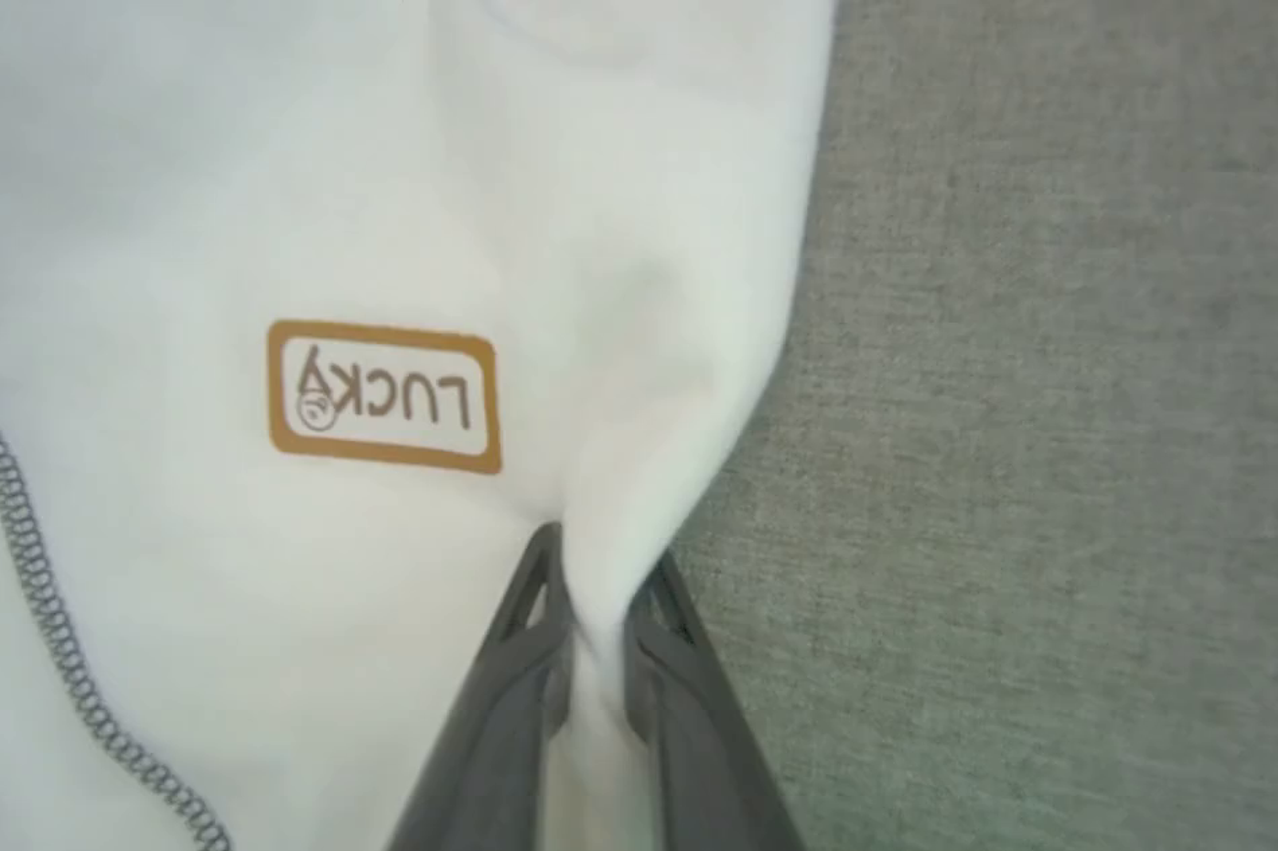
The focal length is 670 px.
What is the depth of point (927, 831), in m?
0.088
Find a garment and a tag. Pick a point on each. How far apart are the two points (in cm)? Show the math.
Garment: pixel (246, 269), depth ≈ 11.7 cm
Tag: pixel (382, 395), depth ≈ 10.8 cm
Offset in the image plane ≈ 3.6 cm
Depth offset = 11.7 - 10.8 = 0.9 cm
Distance = sqrt(offset in the image plane^2 + depth offset^2) = sqrt(3.6^2 + 0.9^2) = 3.7 cm
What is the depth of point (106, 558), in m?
0.117
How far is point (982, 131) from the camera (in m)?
0.099
